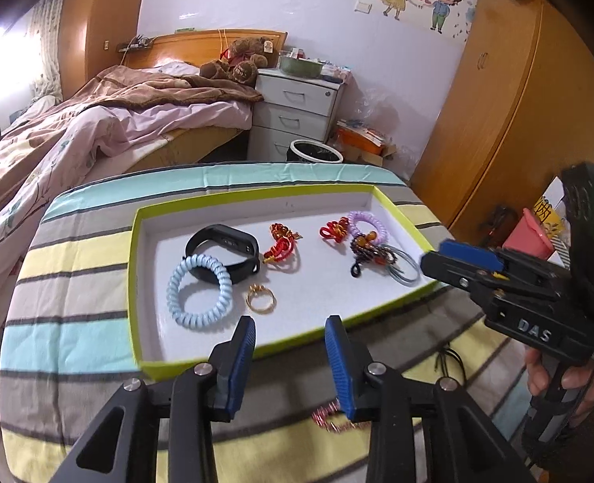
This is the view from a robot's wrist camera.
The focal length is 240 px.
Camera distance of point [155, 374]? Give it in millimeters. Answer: I'd estimate 114 millimeters.
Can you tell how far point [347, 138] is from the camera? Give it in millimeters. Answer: The camera is 1277 millimeters from point [347, 138].
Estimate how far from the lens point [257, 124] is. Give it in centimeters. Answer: Point [257, 124] sits about 113.2 centimeters away.
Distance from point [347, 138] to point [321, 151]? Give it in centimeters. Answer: Approximately 27.2 centimeters.
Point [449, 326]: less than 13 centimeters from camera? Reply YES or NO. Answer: NO.
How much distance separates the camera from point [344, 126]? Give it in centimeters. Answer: Approximately 129.0 centimeters.
